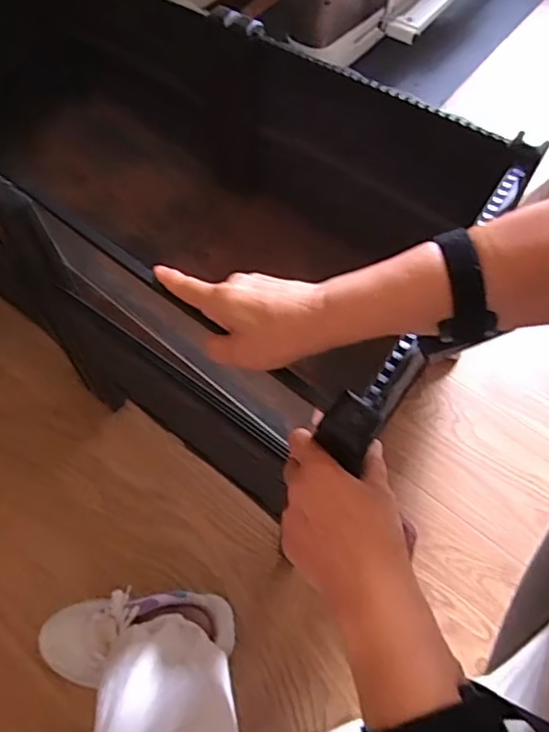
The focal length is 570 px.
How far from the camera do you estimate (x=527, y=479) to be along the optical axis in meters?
0.98

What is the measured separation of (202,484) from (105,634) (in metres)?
0.25

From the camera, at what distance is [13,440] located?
0.94 m

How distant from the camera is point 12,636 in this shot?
2.730ft

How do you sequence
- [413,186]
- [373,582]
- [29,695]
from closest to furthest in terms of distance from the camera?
[373,582]
[413,186]
[29,695]

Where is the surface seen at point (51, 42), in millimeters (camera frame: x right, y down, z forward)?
(-350, -505, 807)

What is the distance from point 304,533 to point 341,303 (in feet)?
0.50

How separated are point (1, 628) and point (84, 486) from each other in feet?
0.69

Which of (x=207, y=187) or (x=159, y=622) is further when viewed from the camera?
(x=207, y=187)

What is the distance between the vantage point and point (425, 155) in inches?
26.55

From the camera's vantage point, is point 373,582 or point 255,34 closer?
point 373,582

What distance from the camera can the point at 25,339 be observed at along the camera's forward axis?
1056 millimetres

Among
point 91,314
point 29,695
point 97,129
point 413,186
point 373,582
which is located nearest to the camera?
point 373,582

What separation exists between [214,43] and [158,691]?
2.381 feet

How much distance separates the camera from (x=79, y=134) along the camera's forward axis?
3.006 ft

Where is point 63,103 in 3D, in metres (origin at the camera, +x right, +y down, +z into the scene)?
(-0.352, -0.438, 0.879)

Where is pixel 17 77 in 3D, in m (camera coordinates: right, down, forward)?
(-0.415, -0.465, 0.837)

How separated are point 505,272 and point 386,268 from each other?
0.07 m

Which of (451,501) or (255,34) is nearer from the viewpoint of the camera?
(255,34)

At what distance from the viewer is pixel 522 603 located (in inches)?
23.06

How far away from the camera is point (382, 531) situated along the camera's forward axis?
0.39 metres

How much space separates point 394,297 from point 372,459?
128 millimetres

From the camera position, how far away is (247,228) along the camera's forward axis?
89.8cm
